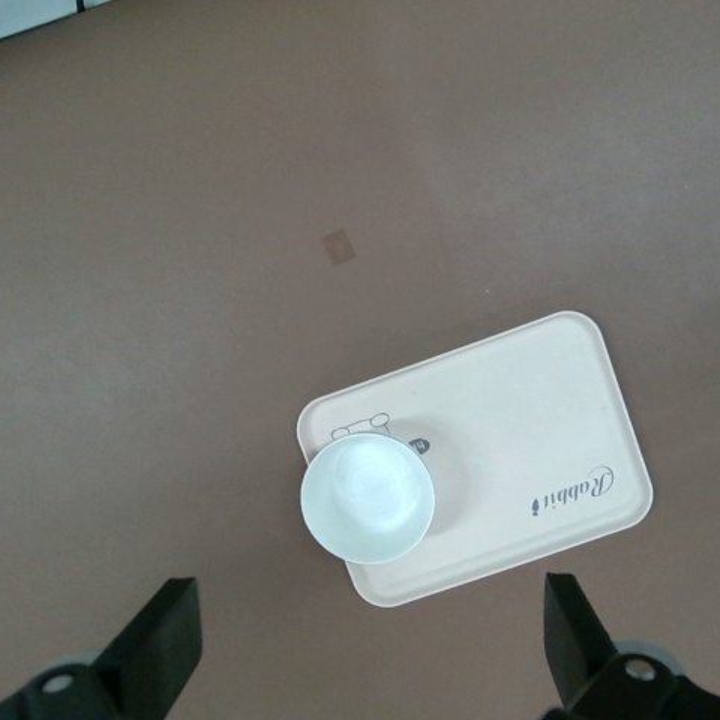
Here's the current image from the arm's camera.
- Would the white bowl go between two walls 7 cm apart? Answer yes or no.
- no
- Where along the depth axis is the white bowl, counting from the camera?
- 55.4 cm
